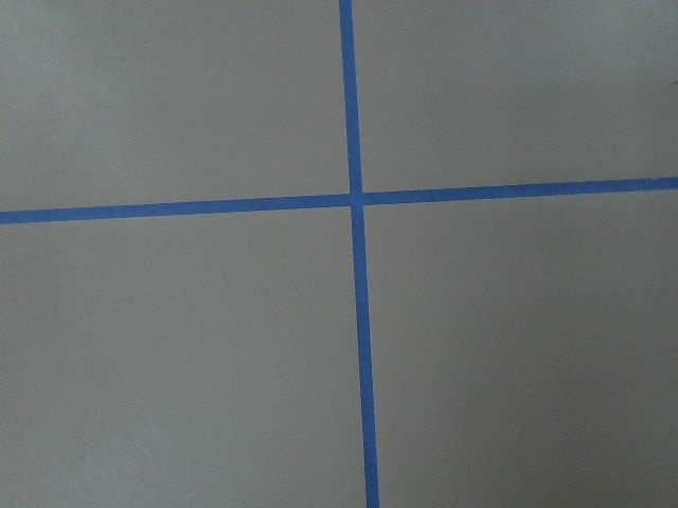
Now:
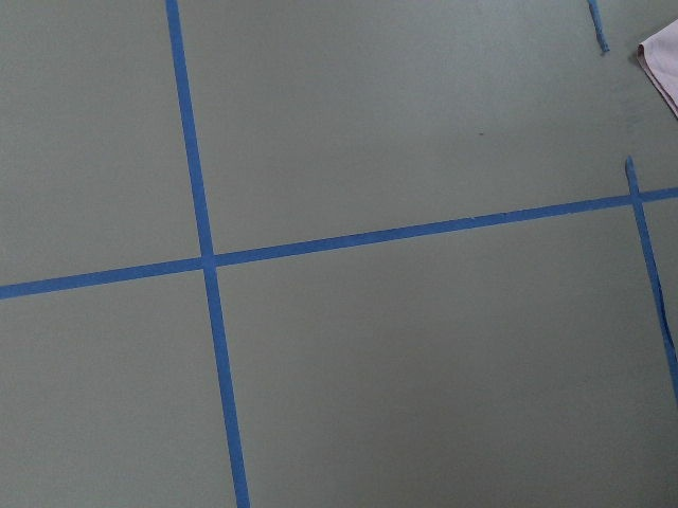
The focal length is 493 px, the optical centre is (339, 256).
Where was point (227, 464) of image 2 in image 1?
[357, 404]
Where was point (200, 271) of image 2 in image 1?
[348, 208]
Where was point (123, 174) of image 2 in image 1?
[279, 100]
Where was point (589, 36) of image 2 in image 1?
out of view
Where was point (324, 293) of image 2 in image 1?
[474, 245]
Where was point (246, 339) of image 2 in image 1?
[387, 283]
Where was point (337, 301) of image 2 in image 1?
[487, 254]
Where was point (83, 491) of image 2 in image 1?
[220, 409]
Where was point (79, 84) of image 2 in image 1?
[243, 2]
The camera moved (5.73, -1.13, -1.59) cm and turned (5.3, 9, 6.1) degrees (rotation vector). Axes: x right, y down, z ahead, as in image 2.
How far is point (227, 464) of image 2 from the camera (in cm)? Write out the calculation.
Same point in image 1: (357, 404)
Lens distortion: small
Corrected for the turn = (357, 404) rotated by (-5.3, -9, -6.1) degrees = (297, 457)
Shift in x = 297 − 227 = 70 px
Pixels from centre = 297 − 339 = -42 px
Depth = (focal length × move right − pixels from centre × move ahead) ÷ shift = (493 × 5.73 − (-42) × (-1.59)) ÷ 70 = (2824.89 − 66.78) ÷ 70 = 2758.11 ÷ 70 = 39.4 cm
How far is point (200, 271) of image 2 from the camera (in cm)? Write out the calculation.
Same point in image 1: (348, 208)
Lens distortion: small
Corrected for the turn = (348, 208) rotated by (-5.3, -9, -6.1) degrees = (268, 257)
Shift in x = 268 − 200 = 68 px
Pixels from centre = 268 − 339 = -71 px
Depth = (focal length × move right − pixels from centre × move ahead) ÷ shift = (493 × 5.73 − (-71) × (-1.59)) ÷ 68 = (2824.89 − 112.89) ÷ 68 = 2712 ÷ 68 = 39.9 cm
